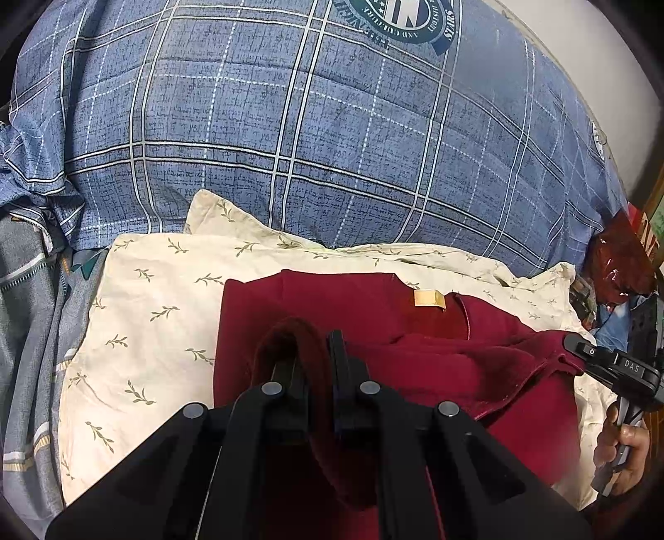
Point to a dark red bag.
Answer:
[618,258]

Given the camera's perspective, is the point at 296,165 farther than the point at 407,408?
Yes

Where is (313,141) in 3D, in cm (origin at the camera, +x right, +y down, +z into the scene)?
(-0.6, -12.0, 21.4)

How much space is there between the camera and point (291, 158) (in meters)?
0.218

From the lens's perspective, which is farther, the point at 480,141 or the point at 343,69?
the point at 480,141

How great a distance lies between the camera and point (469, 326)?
0.798 feet

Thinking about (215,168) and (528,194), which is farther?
(528,194)

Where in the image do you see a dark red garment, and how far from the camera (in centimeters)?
(415, 357), 17.0 centimeters

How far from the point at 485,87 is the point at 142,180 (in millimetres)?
403

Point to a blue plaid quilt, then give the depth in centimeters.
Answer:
(311, 124), 20.6 centimeters

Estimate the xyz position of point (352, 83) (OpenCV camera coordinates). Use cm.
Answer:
(3.2, -18.0, 19.6)

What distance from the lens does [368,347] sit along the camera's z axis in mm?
172

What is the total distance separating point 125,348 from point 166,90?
0.224 m

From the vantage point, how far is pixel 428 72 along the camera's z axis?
0.194 m

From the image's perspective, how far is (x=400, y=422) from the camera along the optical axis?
0.206 ft

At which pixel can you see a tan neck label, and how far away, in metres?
(429, 298), 0.249 metres

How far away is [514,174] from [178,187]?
0.417m

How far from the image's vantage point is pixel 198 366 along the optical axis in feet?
0.500

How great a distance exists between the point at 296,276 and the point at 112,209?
22.2 cm

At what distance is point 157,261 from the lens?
0.207 meters

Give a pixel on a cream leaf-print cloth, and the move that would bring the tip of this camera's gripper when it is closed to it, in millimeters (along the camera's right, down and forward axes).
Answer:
(157,315), offset (-129, 0, 43)

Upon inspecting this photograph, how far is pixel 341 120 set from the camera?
0.692ft
